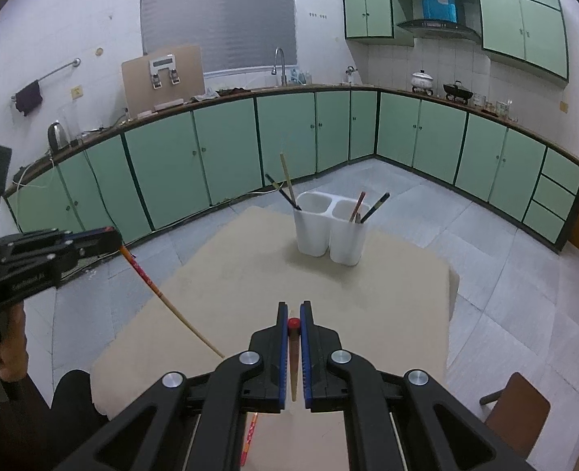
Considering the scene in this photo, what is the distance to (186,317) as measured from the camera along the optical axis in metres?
0.431

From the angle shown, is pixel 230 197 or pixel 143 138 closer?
pixel 143 138

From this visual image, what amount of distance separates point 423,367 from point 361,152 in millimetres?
2338

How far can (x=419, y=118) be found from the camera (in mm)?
1865

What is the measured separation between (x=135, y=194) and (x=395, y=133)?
7.517 ft

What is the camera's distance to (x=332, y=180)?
2.061 m

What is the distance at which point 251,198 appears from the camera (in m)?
1.852

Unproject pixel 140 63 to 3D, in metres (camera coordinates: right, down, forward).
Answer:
(-0.940, -1.094, 1.078)

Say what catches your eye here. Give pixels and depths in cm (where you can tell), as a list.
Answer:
- brown stool [516, 411]
- white two-compartment holder [330, 228]: 48.2 cm
- red-patterned chopstick [249, 439]: 25.2 cm

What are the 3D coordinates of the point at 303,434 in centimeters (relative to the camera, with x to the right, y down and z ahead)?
(1.9, 27.0, 26.0)

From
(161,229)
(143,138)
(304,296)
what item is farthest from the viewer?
(161,229)

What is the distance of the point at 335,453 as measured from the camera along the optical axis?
23.2 centimetres

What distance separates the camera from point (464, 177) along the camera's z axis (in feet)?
5.702

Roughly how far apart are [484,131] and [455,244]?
1.028 meters

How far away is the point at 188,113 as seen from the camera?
1.278 meters

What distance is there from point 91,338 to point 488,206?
292.4cm

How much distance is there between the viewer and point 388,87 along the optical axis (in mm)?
2329

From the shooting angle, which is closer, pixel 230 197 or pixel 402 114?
pixel 230 197
